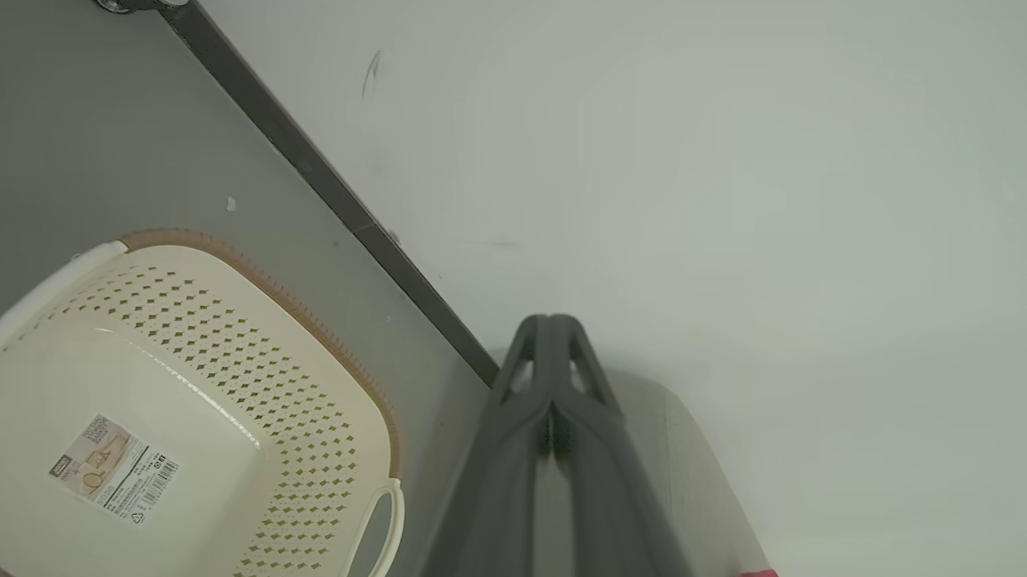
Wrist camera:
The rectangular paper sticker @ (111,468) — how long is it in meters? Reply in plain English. Approximately 0.078 m.
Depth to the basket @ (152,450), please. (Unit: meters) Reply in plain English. Estimated at 0.399 m.
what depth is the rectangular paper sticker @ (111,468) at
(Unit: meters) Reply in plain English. Roughly 0.370 m.
